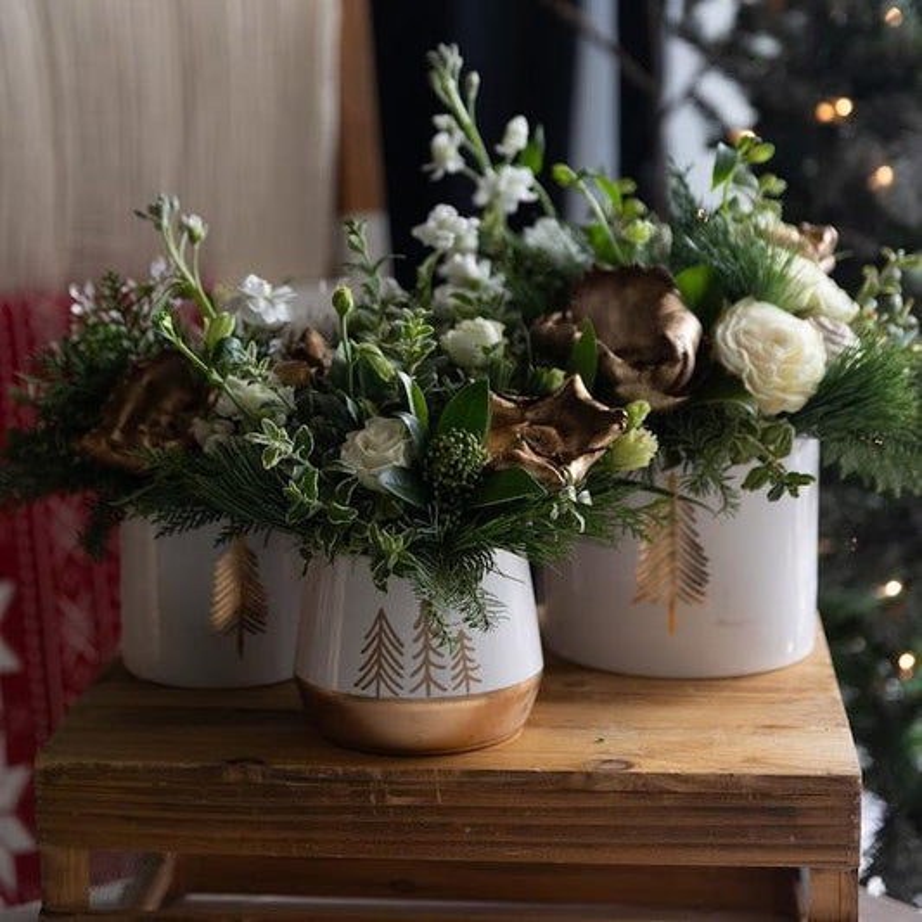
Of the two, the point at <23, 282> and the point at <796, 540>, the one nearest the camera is the point at <796, 540>.
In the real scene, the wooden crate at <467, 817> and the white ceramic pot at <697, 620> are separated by 0.19 m, point to point.
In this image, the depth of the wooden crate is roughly 1.11 m.
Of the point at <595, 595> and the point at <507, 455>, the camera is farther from the point at <595, 595>.
